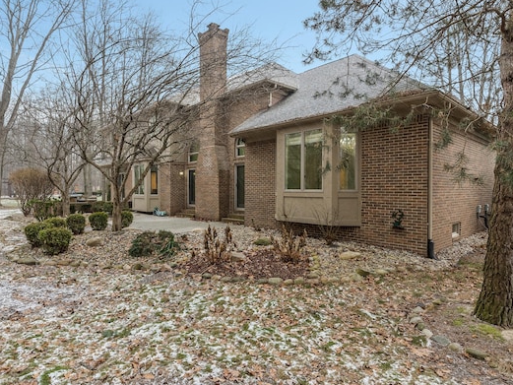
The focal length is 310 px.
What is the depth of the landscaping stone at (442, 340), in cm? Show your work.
Edges: (432, 335), (448, 344)
Physical size ≈ 20.0 cm
Size in pixels = √((448 − 432)² + (344 − 335)²) = 18 px
Distance = focal length × physical size / size in pixels = 310 × 20.0 / 18 = 344.4 cm
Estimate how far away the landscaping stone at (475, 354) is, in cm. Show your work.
Edges: (465, 350), (487, 357)
Physical size ≈ 22.5 cm
Size in pixels = √((487 − 465)² + (357 − 350)²) = 23 px
Distance = focal length × physical size / size in pixels = 310 × 22.5 / 23 = 303.3 cm
